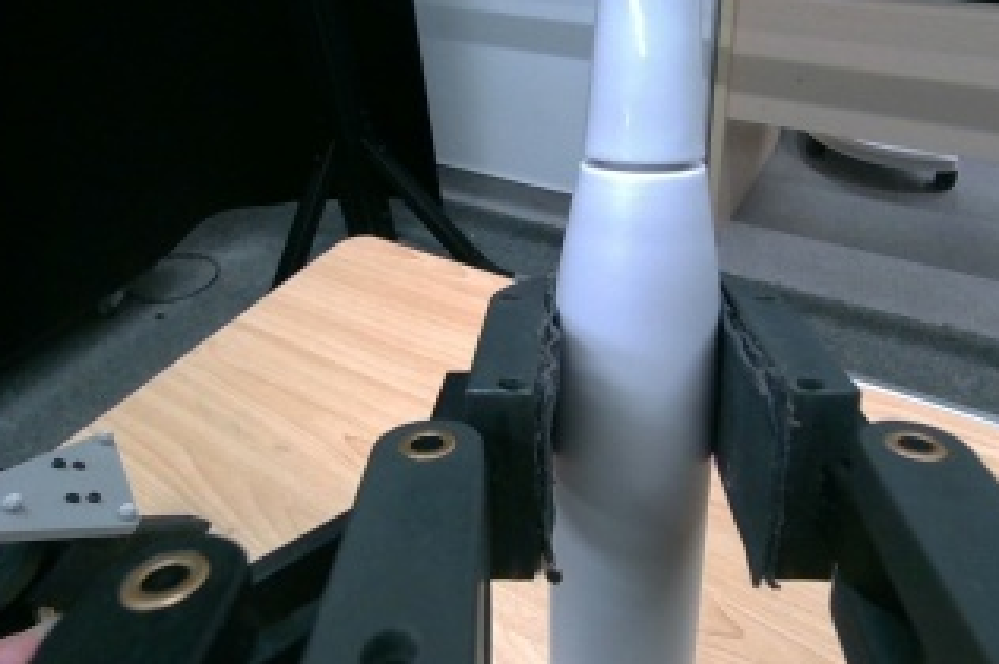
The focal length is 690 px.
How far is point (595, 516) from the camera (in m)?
0.098
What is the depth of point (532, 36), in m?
1.442
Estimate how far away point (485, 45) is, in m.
1.511
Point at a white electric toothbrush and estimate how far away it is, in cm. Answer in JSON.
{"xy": [633, 371], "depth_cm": 9.0}
